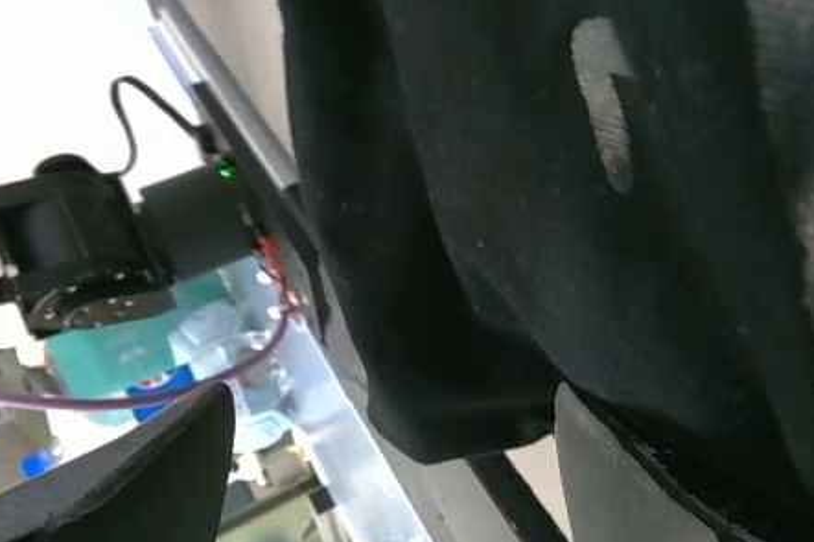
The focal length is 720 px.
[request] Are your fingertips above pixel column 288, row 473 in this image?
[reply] Yes
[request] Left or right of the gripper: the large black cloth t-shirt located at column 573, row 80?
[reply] Right
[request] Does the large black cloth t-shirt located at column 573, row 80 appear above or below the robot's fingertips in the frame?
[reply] Above
